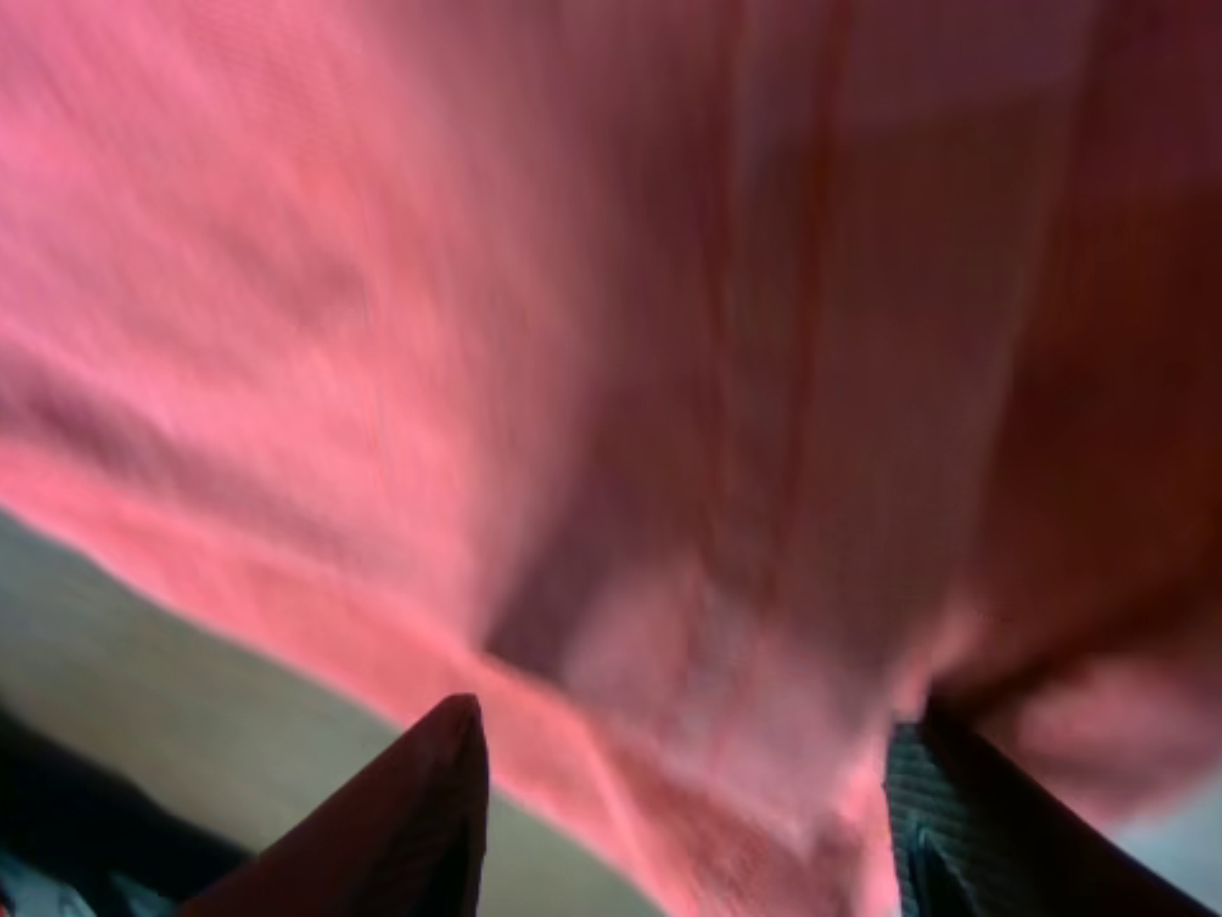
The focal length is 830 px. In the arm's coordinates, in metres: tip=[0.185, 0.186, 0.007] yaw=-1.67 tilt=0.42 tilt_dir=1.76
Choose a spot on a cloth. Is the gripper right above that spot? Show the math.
Cloth: at (678, 370)
Going straight down, the gripper lands at: (723, 674)
Error right in the image ≈ -0.005 m
Error up in the image ≈ 0.043 m
Image right, in the arm's axes = (cos(yaw), sin(yaw)) = (cos(-1.67), sin(-1.67)) = (-0.099, -0.995)
Image up, in the arm's axes = (-sin(yaw), cos(yaw)) = (0.995, -0.099)
Move = error right × image right + error up × image up = -0.005 × (-0.099, -0.995) + 0.043 × (0.995, -0.099) = (0.043, 0.001) m
New position = tip + move = (0.185, 0.186) + (0.043, 0.001) = (0.228, 0.187) m
Distance to move = √(0.043² + 0.001²) = 0.043 m
Lined up (within 0.02 m)? 0.043 ≥ 0.02, so no
